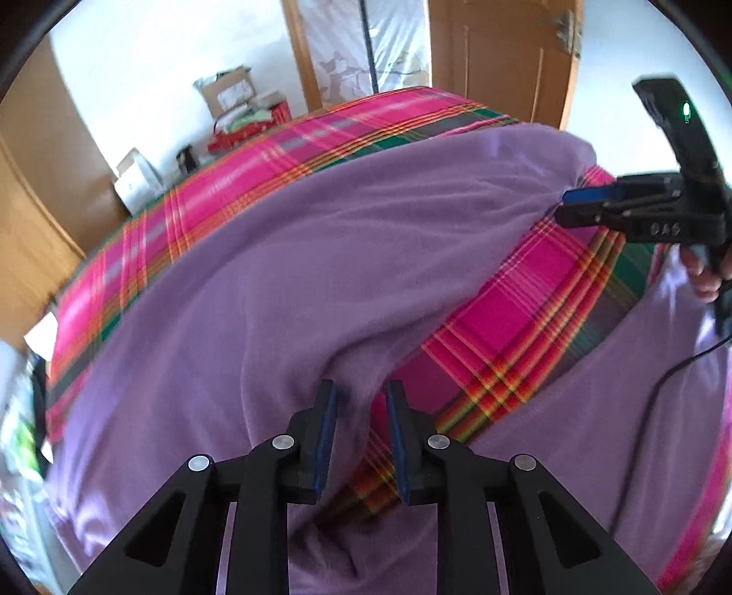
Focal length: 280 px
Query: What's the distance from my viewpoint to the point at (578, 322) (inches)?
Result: The camera is 5.8 inches from the point at (578, 322).
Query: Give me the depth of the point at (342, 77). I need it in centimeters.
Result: I'd say 113.7 centimeters.
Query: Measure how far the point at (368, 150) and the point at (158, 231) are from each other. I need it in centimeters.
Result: 26.3 centimeters
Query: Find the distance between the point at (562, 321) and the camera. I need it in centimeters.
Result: The point at (562, 321) sits about 15.0 centimeters away.
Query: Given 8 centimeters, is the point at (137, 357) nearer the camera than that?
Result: no
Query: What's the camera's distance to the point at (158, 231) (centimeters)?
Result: Approximately 26.1 centimeters.
